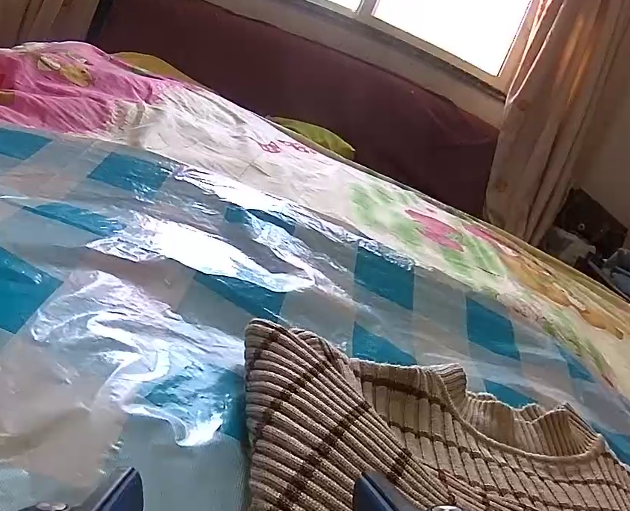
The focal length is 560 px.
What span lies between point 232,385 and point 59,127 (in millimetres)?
458

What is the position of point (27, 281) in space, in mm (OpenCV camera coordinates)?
(-132, 9, 234)

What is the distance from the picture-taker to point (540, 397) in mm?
413

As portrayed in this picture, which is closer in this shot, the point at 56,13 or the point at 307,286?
the point at 307,286

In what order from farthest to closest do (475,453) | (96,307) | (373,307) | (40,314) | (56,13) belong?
(56,13)
(373,307)
(475,453)
(96,307)
(40,314)

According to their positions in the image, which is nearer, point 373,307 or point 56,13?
point 373,307

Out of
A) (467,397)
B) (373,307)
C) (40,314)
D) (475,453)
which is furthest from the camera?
(373,307)

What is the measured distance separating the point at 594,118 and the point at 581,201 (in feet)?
1.201

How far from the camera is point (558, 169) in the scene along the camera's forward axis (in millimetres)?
2003

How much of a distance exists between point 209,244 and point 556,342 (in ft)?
1.183

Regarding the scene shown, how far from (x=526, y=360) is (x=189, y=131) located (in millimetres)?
497

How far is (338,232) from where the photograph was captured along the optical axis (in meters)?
0.477

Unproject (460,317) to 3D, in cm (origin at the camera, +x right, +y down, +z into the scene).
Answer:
(12.8, 5.1, 47.3)

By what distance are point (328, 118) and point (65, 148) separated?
5.597 feet

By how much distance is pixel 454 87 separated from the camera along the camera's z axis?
2175mm

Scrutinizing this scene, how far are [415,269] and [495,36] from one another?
213.9 cm

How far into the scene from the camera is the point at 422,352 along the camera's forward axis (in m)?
0.399

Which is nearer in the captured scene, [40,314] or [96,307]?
[40,314]

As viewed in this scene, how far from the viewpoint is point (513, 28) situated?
7.307 ft

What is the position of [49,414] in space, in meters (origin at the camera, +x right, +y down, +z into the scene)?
(-0.093, 0.054, 0.173)

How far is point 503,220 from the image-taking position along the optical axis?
2055 mm

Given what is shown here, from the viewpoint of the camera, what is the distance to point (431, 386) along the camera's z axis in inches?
12.94

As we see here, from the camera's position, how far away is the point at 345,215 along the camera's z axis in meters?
0.674
